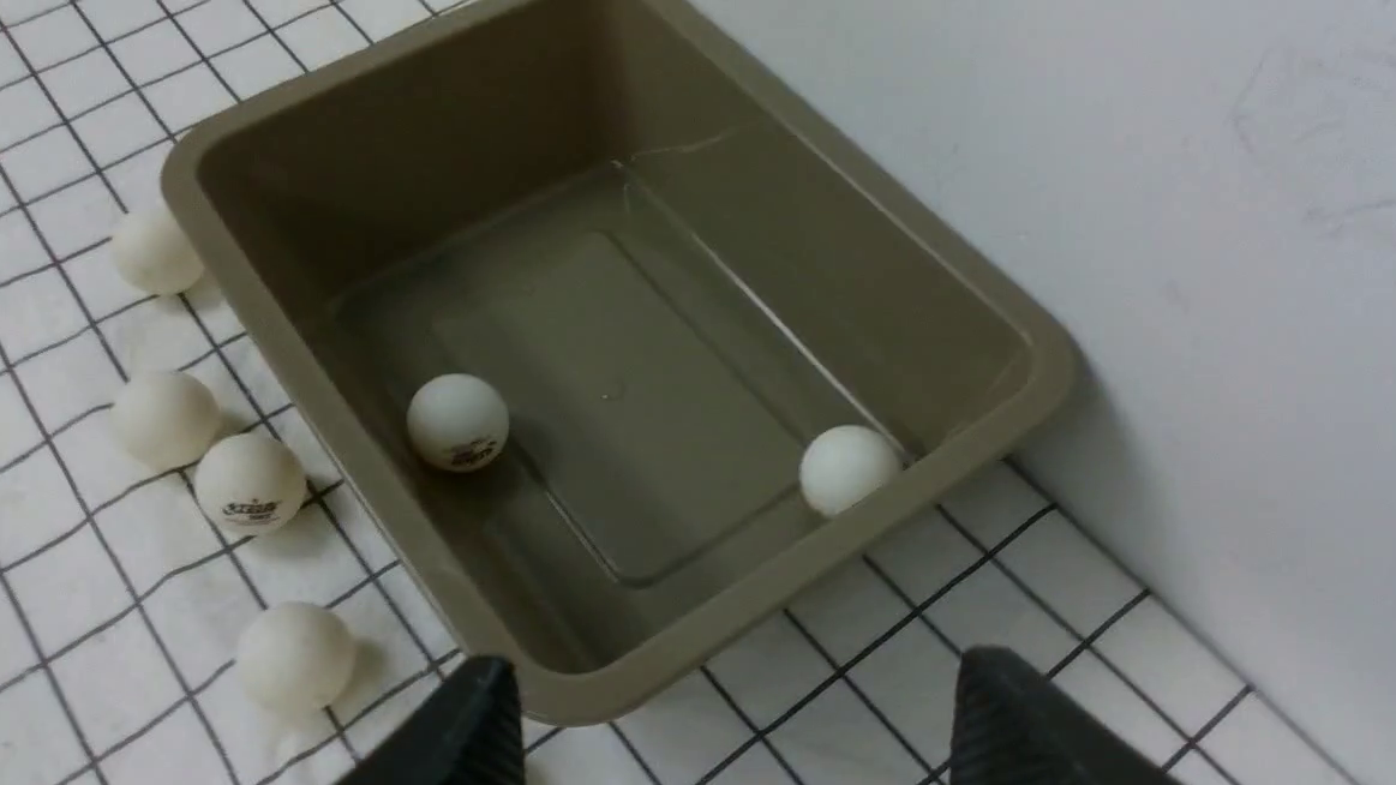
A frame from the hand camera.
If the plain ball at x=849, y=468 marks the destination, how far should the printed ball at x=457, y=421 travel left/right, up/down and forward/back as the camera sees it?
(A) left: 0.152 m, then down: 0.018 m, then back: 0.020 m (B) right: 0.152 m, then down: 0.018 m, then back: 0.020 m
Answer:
(B) right: 0.152 m, then down: 0.018 m, then back: 0.020 m
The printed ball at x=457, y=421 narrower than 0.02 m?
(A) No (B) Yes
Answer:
(A) No
